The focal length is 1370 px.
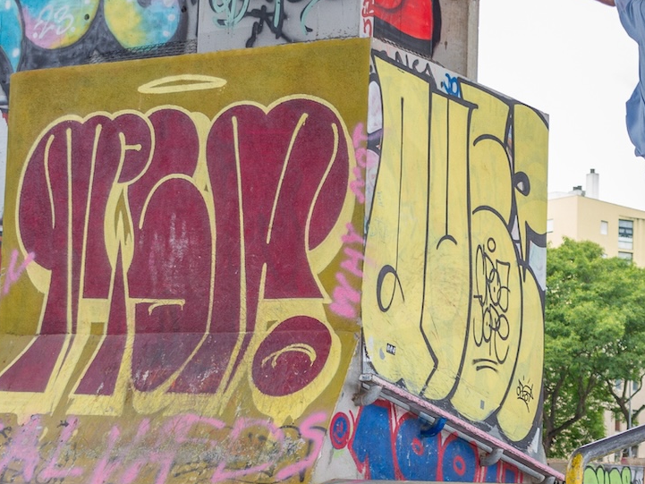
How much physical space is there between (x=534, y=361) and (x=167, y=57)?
17.0 feet

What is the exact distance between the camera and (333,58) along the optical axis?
13.2 meters

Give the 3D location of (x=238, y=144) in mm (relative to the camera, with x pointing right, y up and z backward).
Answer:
(-826, 964, -13754)

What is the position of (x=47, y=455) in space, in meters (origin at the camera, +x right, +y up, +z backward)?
(-2.68, -2.10, -13.59)

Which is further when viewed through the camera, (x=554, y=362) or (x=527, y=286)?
(x=554, y=362)

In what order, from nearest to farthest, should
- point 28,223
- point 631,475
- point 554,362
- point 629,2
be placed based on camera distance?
point 629,2, point 28,223, point 631,475, point 554,362

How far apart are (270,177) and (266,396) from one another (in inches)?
86.4

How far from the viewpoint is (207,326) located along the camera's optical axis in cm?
1361

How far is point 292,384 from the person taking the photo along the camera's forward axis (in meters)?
12.7

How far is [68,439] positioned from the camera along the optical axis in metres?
13.6

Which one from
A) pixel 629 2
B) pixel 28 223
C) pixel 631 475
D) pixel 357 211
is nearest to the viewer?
pixel 629 2

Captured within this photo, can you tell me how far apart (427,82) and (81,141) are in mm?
3775

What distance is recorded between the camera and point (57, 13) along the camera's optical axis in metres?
15.8

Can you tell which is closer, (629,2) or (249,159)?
(629,2)

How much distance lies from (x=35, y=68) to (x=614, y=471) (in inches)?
738

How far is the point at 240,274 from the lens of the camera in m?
13.5

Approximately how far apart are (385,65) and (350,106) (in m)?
0.59

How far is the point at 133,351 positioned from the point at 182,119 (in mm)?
2406

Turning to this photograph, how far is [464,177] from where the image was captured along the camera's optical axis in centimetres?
1440

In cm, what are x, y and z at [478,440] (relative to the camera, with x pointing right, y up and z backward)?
(159, -204, -1385)

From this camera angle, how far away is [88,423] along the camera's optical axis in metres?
13.6

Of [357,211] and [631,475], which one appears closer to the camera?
[357,211]

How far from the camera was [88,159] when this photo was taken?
14.8 m
